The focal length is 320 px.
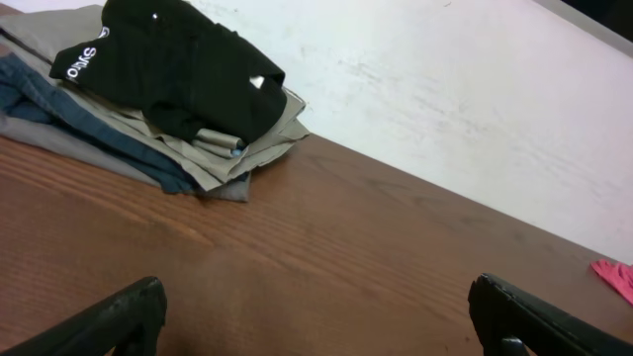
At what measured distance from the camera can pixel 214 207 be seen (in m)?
0.343

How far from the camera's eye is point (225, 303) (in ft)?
0.859

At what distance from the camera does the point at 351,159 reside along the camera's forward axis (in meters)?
0.586

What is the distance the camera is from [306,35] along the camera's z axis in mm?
517

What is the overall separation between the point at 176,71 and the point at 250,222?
6.65 inches

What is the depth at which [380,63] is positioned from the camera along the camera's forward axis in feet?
1.769

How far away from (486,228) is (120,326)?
25.04 inches

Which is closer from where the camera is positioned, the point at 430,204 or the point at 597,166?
the point at 430,204

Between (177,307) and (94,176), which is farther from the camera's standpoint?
(94,176)

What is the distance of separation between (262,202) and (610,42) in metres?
0.620

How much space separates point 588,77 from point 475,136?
0.674 feet

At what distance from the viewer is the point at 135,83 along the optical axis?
29.8cm

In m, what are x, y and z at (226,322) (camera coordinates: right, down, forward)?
(-0.072, 0.112, 0.249)

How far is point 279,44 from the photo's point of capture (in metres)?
0.524

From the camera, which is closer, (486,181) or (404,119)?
(404,119)

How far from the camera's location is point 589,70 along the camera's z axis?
546 millimetres

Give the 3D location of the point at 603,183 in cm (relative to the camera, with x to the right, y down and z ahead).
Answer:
(59.3, 1.0, 66.1)
